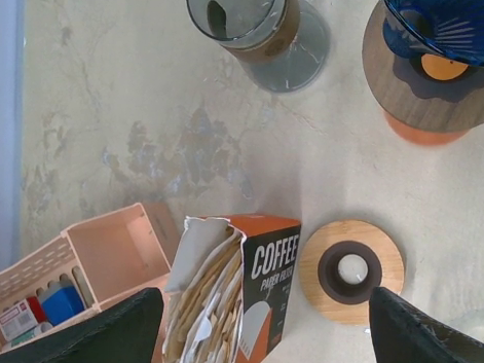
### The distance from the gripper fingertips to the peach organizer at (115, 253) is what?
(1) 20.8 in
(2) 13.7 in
2

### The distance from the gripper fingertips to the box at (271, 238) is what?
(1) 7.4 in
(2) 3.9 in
1

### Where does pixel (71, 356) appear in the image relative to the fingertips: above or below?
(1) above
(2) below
2

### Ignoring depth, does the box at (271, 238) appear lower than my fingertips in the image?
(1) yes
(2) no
2

